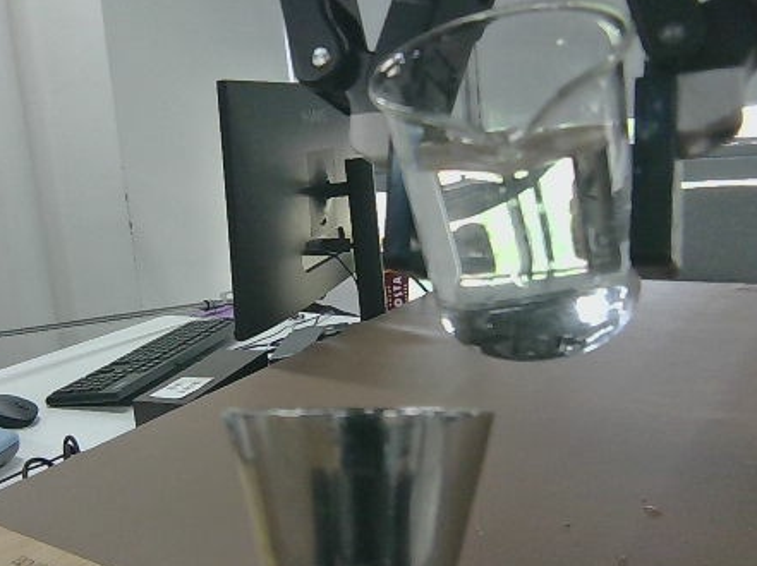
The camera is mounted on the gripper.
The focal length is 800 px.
Q1. When shrinking the frame from the right edge only, which survives the crop longest, the cup or the jigger?
A1. The jigger

Q2. In image coordinates where y increases downward, which object has the bigger y value: the jigger or the cup?
A2. The jigger

Q3. Suppose a gust pushed the jigger leftward in the camera's view. Would that bring it nearer to the cup side to side?
A3. No

